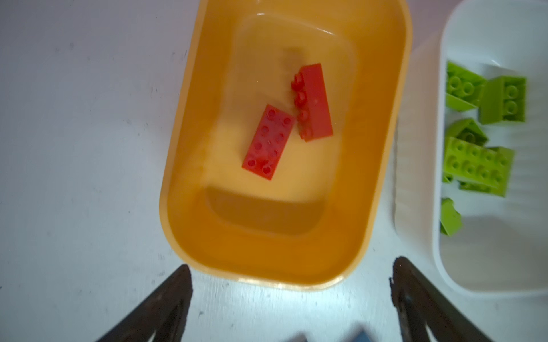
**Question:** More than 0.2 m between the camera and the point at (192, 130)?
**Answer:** no

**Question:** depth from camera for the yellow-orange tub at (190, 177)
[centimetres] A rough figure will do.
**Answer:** 17 cm

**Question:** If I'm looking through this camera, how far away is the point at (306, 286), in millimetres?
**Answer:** 149 mm

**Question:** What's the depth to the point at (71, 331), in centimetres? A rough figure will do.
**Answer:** 20 cm

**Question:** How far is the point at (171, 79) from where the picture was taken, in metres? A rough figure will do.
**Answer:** 0.20 m

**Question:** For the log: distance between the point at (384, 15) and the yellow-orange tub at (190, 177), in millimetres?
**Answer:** 214 mm

